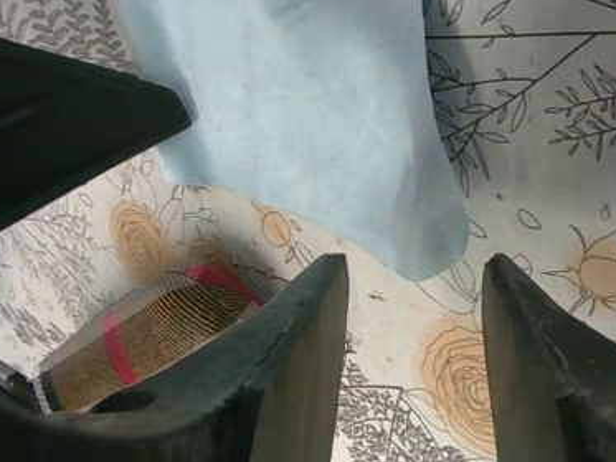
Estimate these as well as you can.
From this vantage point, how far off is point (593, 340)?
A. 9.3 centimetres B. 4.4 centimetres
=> A
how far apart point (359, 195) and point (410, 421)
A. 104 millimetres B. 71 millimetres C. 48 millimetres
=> B
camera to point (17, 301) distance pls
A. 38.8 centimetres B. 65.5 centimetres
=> A
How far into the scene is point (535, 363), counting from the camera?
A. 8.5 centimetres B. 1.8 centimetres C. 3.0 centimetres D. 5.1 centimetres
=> A
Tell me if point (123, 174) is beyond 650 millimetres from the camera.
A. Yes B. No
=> B
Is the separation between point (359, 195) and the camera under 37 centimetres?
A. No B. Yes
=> B
